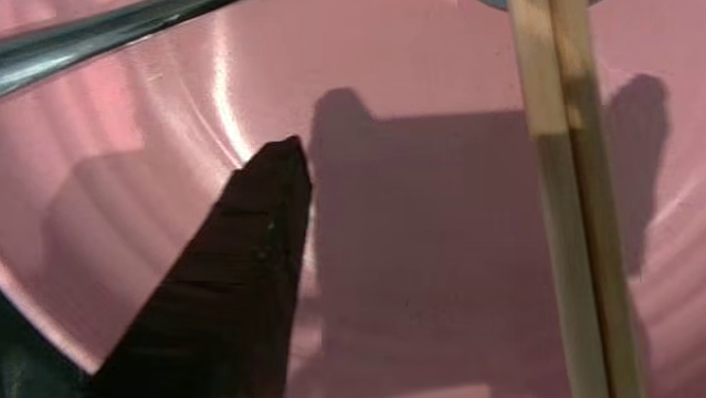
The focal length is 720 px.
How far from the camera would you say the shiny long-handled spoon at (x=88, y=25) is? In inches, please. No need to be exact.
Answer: 5 inches
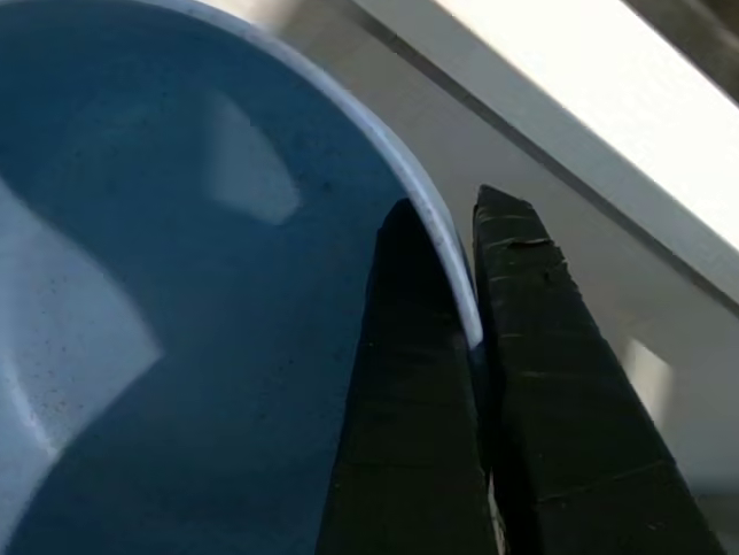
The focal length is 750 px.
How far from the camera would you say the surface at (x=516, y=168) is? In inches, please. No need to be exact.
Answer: 19 inches
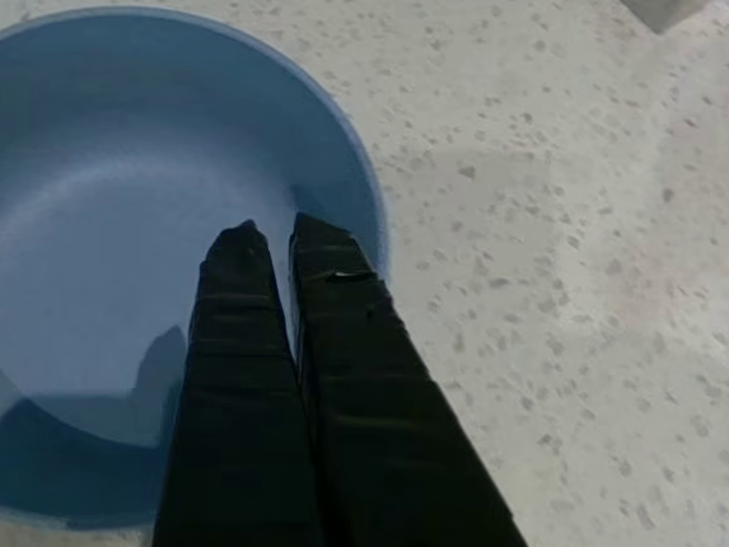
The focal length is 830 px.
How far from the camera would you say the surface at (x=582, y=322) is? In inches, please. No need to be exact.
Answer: 9 inches
